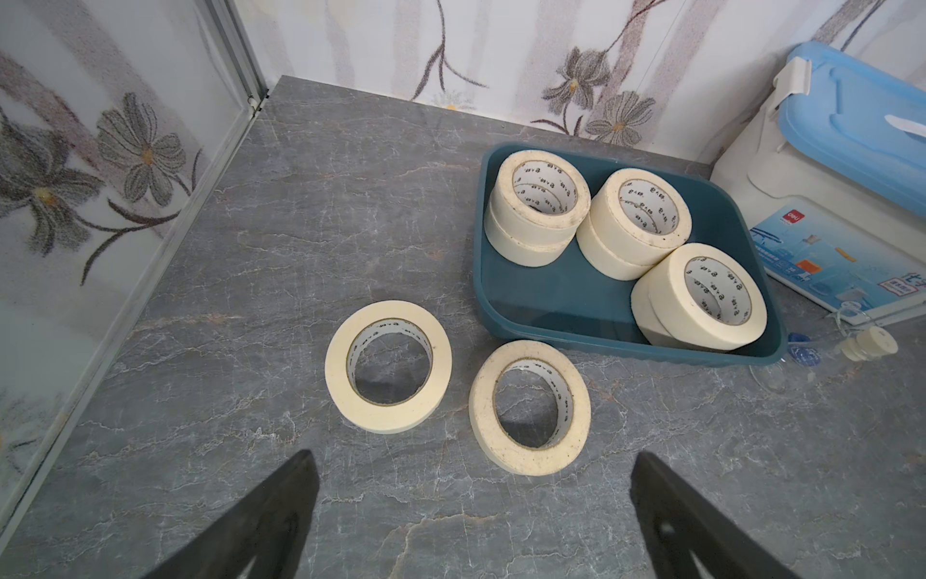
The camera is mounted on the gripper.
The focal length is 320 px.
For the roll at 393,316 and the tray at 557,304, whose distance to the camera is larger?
The tray is the farther one.
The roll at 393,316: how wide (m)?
Maybe 0.115 m.
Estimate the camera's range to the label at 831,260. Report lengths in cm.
I'd say 41.9 cm.
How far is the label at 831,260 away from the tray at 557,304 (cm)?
roughly 36.6 cm
